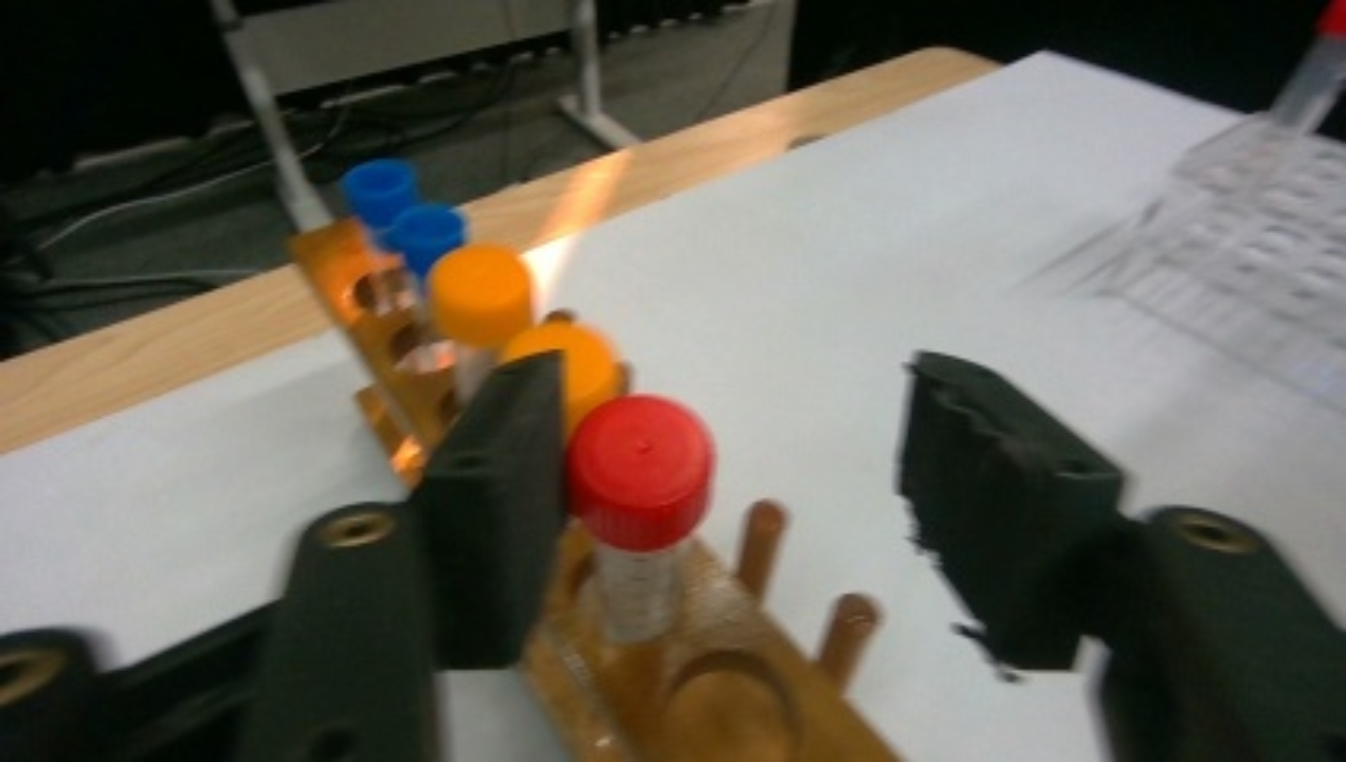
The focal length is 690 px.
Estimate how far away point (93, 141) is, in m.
1.628
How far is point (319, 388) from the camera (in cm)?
29.0
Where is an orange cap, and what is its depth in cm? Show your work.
Location: (477, 284)
Endpoints: (430, 295), (531, 295)
Size in the image = 531 - 430 = 101 px
Physical size ≈ 2.0 cm
Depth = focal length · physical size / size in the image = 690 · 2.0 / 101 = 13.7 cm
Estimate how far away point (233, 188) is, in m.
1.603
